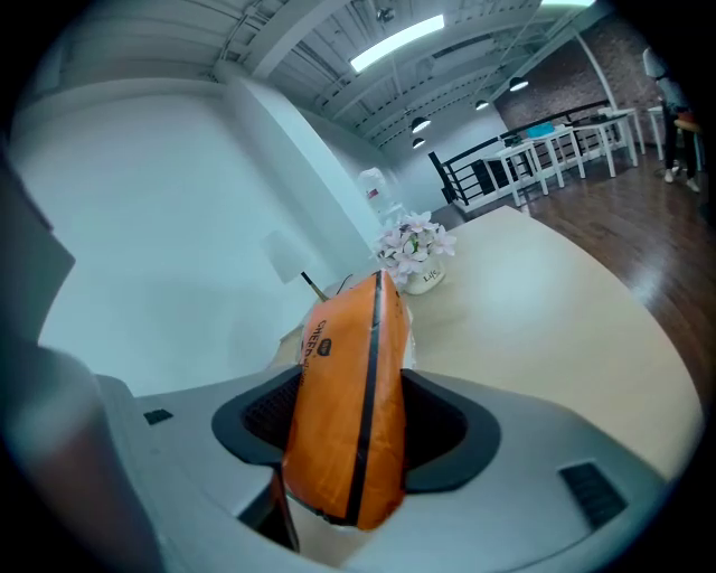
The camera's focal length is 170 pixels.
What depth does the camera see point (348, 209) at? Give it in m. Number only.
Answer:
1.110
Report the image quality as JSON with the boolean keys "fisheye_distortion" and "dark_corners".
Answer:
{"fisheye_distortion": true, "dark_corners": true}
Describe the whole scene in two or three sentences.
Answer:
A gripper is around an orange plastic-wrapped pack with a dark stripe, with a pot of pale flowers on the light tabletop behind it. Beyond the table is a large room with white walls, a brick wall, white tables and a person at the right edge. Lights hang from an open, beamed ceiling.
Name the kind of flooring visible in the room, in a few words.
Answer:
Dark, shiny wood-look flooring
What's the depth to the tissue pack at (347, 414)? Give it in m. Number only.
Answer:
0.073
